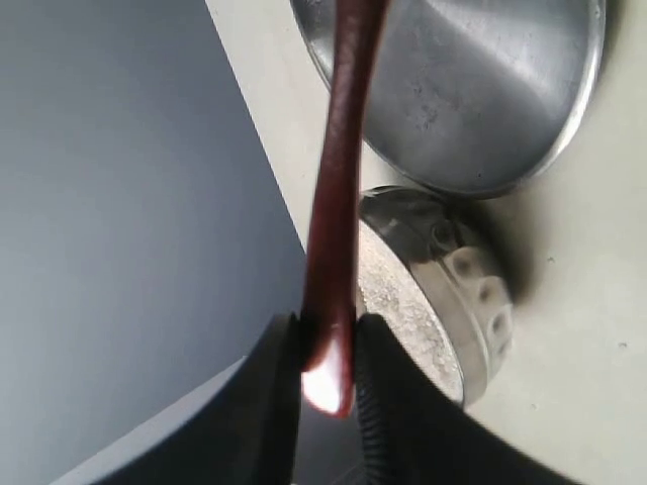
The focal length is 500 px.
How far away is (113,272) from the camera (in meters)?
0.877

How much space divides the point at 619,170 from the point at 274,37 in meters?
0.298

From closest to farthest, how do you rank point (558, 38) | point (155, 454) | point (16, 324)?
point (155, 454), point (558, 38), point (16, 324)

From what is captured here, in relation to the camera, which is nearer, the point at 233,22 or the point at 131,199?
the point at 233,22

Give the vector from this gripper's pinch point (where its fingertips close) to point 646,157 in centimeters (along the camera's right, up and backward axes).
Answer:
(11.0, 5.4, -5.4)

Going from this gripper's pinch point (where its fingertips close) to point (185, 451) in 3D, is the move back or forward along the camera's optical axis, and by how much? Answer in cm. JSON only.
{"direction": "back", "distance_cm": 5.4}

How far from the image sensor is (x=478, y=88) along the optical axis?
0.228 meters

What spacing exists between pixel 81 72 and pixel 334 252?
75.1 cm

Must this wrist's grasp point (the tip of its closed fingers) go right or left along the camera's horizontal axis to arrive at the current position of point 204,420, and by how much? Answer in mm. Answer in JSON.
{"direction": "left", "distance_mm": 19}

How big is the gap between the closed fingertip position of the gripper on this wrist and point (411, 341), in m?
0.193

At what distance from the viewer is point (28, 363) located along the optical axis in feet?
2.839

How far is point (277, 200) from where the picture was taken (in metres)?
0.979

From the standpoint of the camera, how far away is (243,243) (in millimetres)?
982

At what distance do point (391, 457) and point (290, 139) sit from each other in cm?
44.9

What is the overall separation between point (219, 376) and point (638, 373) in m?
0.971

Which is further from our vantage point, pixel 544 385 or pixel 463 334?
pixel 544 385

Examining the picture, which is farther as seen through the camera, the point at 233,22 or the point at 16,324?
the point at 16,324

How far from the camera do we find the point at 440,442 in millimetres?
68

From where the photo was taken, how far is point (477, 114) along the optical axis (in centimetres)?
23.6

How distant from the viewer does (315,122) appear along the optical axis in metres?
0.419

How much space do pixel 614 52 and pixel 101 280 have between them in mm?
869

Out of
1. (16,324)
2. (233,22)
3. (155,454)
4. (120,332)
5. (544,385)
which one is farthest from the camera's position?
(120,332)

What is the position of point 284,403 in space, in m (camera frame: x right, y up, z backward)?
(-0.007, -0.032, -0.087)

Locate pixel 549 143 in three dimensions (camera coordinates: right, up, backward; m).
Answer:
(0.088, 0.030, -0.195)

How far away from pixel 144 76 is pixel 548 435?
28.29 inches

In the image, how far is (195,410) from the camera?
3.570ft

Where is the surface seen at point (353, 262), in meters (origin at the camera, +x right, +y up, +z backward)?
(0.007, -0.010, -0.114)
